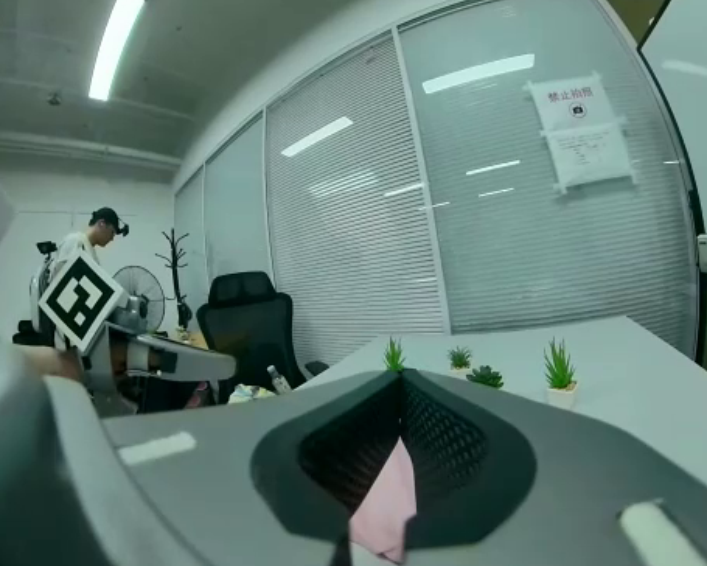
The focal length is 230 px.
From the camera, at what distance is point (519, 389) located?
411 millimetres

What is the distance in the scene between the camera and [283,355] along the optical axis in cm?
132.3

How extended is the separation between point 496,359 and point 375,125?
3.766 feet

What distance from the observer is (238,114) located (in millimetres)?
1747

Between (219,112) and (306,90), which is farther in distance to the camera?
(219,112)

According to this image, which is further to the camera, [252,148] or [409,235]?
[252,148]

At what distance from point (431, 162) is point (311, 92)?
1.014m

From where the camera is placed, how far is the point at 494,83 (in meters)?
0.667

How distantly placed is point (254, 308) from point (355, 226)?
0.713 m

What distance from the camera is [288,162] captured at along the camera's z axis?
4.604 ft

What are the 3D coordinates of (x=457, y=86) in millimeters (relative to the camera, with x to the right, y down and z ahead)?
(426, -874, 762)

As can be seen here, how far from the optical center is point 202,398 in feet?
3.028

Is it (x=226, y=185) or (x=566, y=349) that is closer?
(x=566, y=349)

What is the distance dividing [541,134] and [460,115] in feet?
1.155

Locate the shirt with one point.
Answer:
(386, 501)

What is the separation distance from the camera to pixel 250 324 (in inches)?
50.54

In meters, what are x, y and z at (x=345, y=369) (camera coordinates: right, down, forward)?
(-0.031, 0.287, 0.778)

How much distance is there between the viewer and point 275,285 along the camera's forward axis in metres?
1.580
